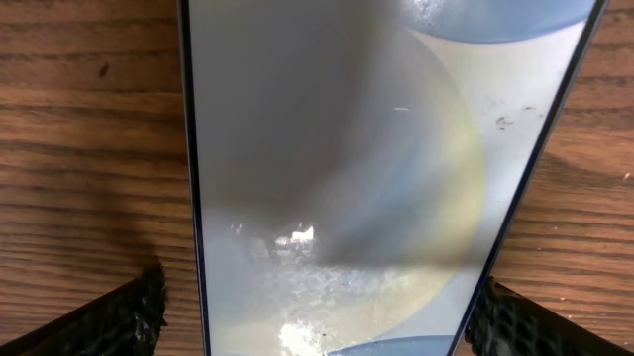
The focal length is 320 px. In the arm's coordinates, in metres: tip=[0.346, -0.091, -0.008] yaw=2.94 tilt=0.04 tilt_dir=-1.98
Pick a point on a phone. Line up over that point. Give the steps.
Phone: pixel (372, 105)
Spot straight below the gripper: (314, 292)
Error right in the picture: about 0.013 m
Error up in the picture: about 0.056 m
Picture right, in the arm's axes = (cos(yaw), sin(yaw)) = (cos(2.94), sin(2.94)) = (-0.980, 0.200)
Picture up, in the arm's axes = (-sin(yaw), cos(yaw)) = (-0.200, -0.980)
Move = error right * picture right + error up * picture up = 0.013 * (-0.980, 0.200) + 0.056 * (-0.200, -0.980) = (-0.024, -0.052) m
Target = tip + move = (0.346, -0.091) + (-0.024, -0.052) = (0.322, -0.143) m
Length of the move = sqrt((-0.024)^2 + (-0.052)^2) = 0.057 m
Lined up before moving (within 0.02 m)? 0.057 >= 0.02, so no
